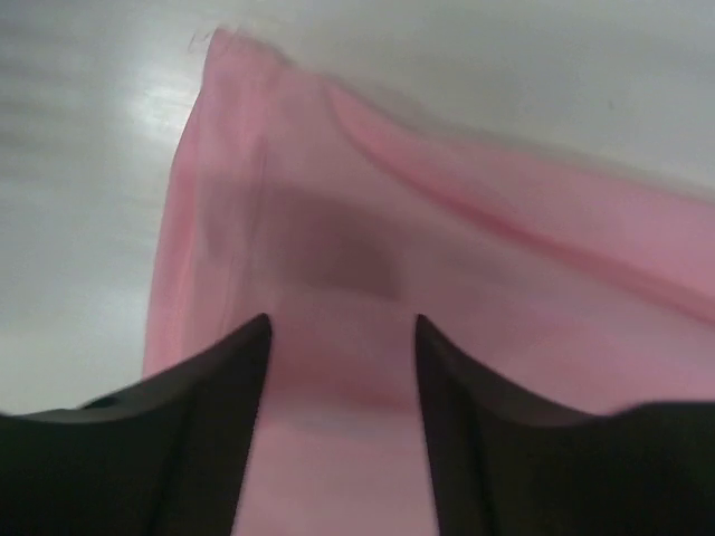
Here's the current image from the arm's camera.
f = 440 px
the pink cloth at column 447, row 223 / the point at column 242, row 39 distance: 9 centimeters
3D distance between the point at column 496, row 296 and the point at column 37, row 279: 18 centimeters
real distance the point at column 356, row 411 to the point at column 404, row 20: 15 centimeters
lens-to-pink cloth at column 447, row 223 distance: 16 centimeters
dist the point at column 384, row 500 to the point at column 261, row 514: 6 centimeters
